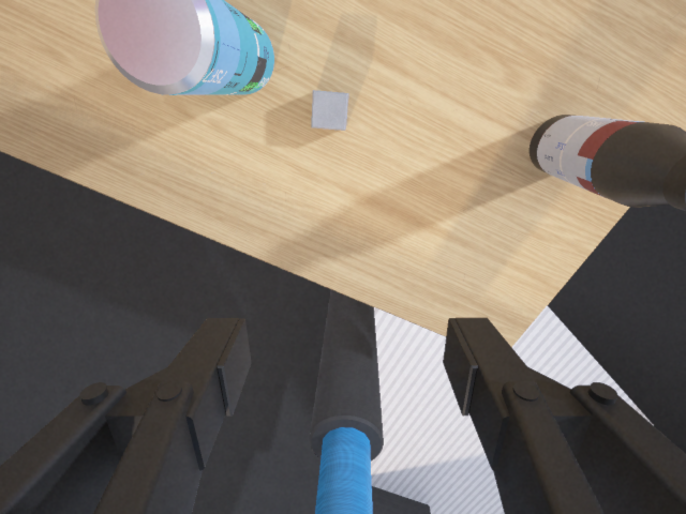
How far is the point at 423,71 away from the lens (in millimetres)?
276

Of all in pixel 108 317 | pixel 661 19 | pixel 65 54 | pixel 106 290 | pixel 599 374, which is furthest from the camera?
pixel 599 374

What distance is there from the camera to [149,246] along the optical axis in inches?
34.93

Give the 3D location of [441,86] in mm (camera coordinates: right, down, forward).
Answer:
(77, -135, 280)

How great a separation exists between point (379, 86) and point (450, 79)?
2.17 inches

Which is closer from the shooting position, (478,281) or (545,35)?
(545,35)

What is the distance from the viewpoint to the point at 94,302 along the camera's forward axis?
67.1cm

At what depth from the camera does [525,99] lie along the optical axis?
11.08 inches

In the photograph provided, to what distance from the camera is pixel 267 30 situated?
269 millimetres

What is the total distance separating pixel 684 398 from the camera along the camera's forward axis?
42.3cm

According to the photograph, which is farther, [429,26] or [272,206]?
[272,206]

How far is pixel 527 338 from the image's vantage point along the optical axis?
1221 mm

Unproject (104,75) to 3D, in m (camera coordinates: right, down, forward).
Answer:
(-0.192, -0.147, 0.287)

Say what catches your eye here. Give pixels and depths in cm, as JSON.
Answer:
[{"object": "bottle", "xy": [614, 159], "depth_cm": 19.9}, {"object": "can", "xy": [185, 46], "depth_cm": 15.8}, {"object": "cube", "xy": [329, 110], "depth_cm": 26.6}]

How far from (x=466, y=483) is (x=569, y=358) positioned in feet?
2.446

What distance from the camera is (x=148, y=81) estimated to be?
165 mm

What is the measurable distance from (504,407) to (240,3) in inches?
12.19

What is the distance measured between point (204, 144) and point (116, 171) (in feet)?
0.288
